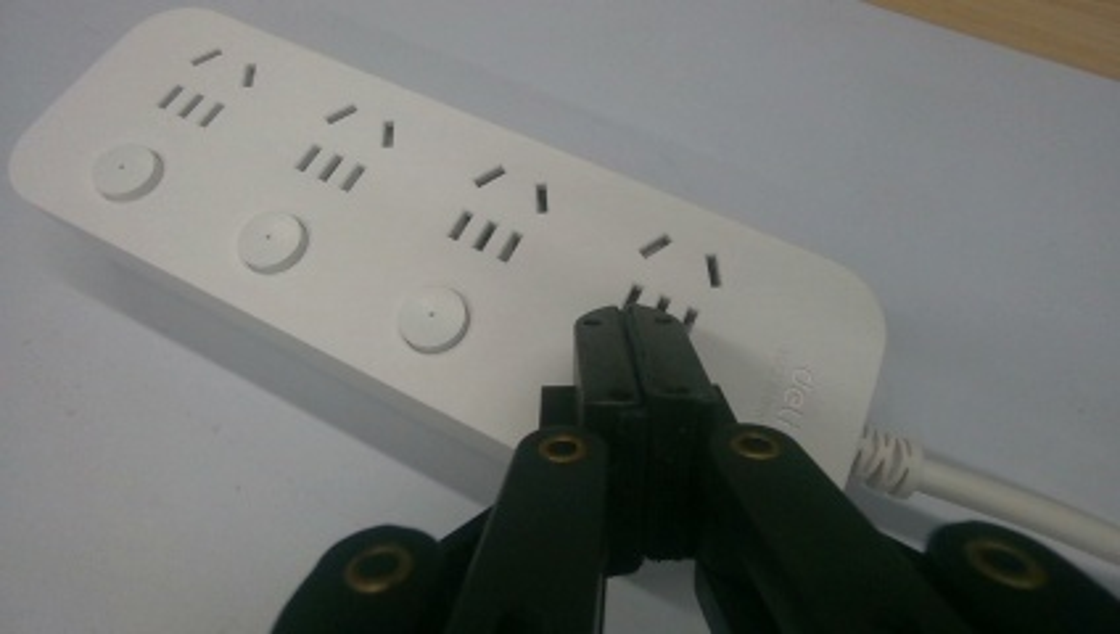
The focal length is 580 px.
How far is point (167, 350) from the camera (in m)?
0.151
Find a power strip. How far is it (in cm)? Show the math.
Pixel: (402, 236)
Edges: (50, 110), (857, 435)
Apparent size = sqrt((857 - 50)^2 + (435 - 110)^2) = 870 px
Actual size: about 19.7 cm
Depth = focal length * actual size / apparent size = 580 * 19.7 / 870 = 13.1 cm
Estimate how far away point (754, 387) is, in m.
0.113
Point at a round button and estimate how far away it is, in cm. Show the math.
Pixel: (434, 318)
Edges: (400, 320), (468, 320)
Apparent size = 468 - 400 = 68 px
Actual size: about 1.4 cm
Depth = focal length * actual size / apparent size = 580 * 1.4 / 68 = 11.9 cm
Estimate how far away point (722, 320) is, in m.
0.119
